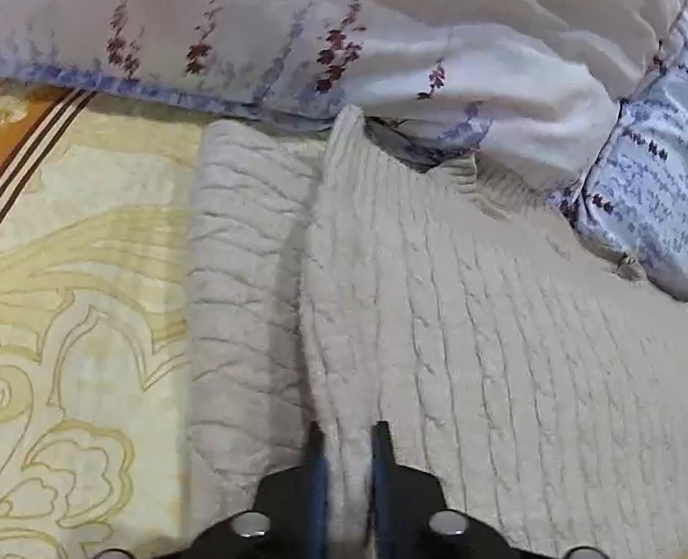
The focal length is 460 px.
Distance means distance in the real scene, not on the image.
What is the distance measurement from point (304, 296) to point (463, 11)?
17.7cm

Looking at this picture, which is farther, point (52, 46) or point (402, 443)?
point (52, 46)

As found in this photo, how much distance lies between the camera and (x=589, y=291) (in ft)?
0.777

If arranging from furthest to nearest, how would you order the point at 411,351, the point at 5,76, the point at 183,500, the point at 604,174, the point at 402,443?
the point at 604,174 → the point at 5,76 → the point at 411,351 → the point at 402,443 → the point at 183,500

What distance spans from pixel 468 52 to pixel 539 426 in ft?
0.630

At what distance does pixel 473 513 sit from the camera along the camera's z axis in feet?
0.412

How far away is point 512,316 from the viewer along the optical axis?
0.603 ft

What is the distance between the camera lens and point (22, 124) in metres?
0.166

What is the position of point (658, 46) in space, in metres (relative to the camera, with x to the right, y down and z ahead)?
(0.247, -0.195, 0.264)

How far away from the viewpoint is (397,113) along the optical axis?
9.44 inches

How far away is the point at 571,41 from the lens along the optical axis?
235mm

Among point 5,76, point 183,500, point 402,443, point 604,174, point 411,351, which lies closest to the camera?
point 183,500

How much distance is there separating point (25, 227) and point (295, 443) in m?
0.126

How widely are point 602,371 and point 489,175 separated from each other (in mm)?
139

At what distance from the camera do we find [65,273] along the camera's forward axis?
13.6cm

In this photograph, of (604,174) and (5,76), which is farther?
(604,174)

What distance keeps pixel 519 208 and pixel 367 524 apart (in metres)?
0.250

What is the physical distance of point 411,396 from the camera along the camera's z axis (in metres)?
0.139

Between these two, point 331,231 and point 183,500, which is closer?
point 183,500

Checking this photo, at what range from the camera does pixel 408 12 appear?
19.8cm

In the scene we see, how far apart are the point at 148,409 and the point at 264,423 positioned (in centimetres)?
3.6

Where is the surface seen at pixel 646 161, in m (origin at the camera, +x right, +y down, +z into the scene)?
(0.239, -0.101, 0.296)

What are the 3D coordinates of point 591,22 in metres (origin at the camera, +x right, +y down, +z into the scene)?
(0.155, -0.169, 0.225)
